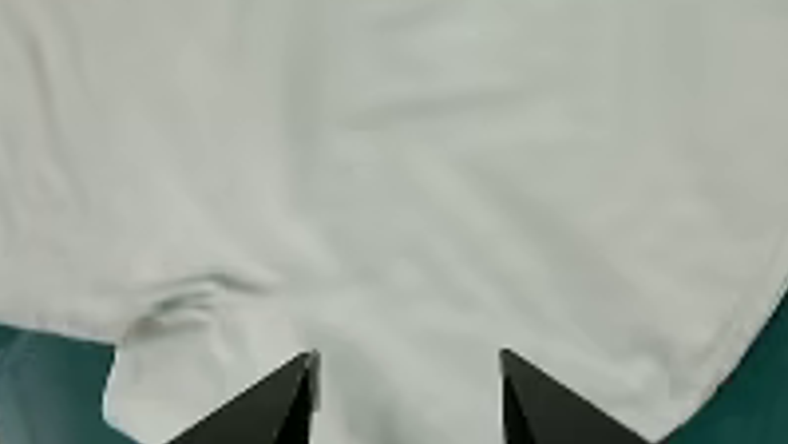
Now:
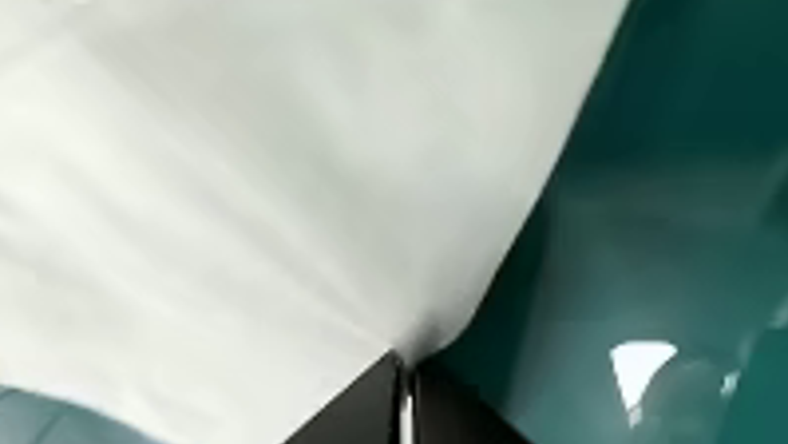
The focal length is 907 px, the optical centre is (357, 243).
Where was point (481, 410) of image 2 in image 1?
on the gripper
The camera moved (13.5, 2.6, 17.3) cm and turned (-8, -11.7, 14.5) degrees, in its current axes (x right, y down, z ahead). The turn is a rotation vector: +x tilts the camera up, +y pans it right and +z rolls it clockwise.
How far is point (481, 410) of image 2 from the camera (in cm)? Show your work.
Same point in image 1: it moves with the camera, so can't triangulate
Depth ≈ 13.7 cm
